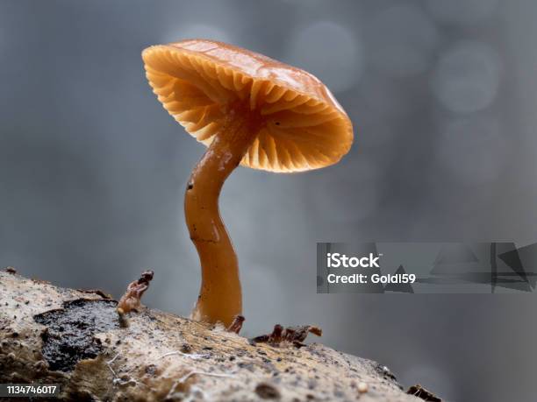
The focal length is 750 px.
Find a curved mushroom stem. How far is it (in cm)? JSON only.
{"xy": [212, 224], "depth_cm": 10.6}
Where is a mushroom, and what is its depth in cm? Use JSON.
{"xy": [239, 134], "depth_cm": 11.0}
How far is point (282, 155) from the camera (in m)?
0.13
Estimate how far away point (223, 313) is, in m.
0.10
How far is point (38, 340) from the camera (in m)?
0.08
